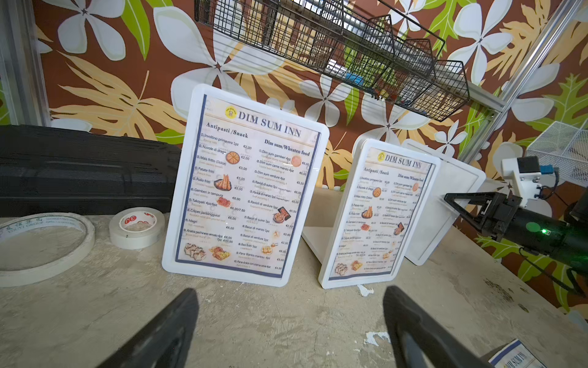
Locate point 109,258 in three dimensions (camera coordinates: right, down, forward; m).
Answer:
(-0.228, 0.089, 0.255)

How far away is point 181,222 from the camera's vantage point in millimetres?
255

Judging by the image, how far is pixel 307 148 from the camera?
26.5 centimetres

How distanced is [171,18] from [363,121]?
0.514m

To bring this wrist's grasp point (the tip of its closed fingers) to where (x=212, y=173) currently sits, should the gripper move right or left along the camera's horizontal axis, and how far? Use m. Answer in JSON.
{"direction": "left", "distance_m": 0.098}

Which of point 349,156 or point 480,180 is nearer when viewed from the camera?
point 480,180

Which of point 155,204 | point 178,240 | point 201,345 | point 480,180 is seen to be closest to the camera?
point 201,345

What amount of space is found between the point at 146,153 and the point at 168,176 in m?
0.073

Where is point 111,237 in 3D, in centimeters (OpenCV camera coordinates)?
(-23.4, 6.8, 26.6)

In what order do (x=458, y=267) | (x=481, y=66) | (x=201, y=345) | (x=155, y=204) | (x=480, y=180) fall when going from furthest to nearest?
1. (x=481, y=66)
2. (x=458, y=267)
3. (x=480, y=180)
4. (x=155, y=204)
5. (x=201, y=345)

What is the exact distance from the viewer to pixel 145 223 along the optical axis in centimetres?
30.4

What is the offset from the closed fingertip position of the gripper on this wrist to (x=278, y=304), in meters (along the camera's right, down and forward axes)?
(-0.019, 0.104, 0.182)

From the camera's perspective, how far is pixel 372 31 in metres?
0.467

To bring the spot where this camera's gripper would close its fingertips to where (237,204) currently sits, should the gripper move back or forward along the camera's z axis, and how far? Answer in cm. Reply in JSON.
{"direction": "forward", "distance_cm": 16.8}

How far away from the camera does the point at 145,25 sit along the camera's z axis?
0.399 m

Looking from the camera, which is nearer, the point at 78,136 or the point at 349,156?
the point at 78,136

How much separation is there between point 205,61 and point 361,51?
371mm

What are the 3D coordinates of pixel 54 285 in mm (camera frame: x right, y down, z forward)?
(-247, 101, 213)

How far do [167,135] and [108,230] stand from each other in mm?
278

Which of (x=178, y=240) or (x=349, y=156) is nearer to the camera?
(x=178, y=240)

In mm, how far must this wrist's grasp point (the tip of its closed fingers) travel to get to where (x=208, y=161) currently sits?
198

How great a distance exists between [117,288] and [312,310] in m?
0.238

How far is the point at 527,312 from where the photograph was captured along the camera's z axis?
1.440ft

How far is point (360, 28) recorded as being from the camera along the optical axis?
46.2 centimetres

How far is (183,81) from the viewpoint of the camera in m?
0.457

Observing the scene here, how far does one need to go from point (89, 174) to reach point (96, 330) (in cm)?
17.8

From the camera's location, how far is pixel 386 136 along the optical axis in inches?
25.80
